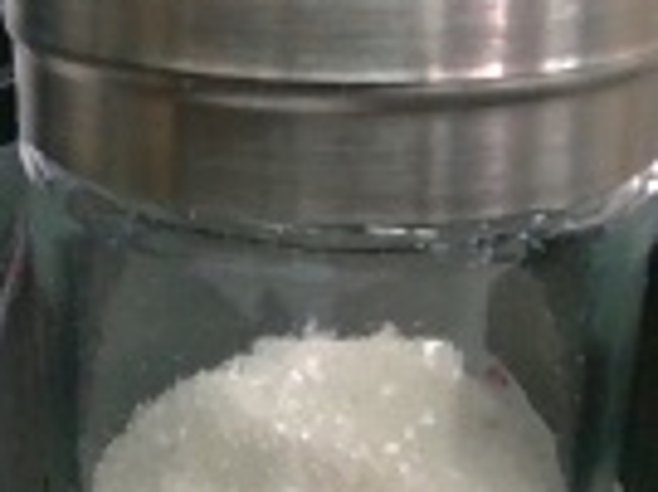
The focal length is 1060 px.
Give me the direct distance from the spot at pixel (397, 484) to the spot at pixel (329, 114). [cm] ~2.2 centimeters
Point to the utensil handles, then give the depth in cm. not in the image
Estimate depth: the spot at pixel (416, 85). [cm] ~5.2 centimeters
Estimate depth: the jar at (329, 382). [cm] ~5.8 centimeters
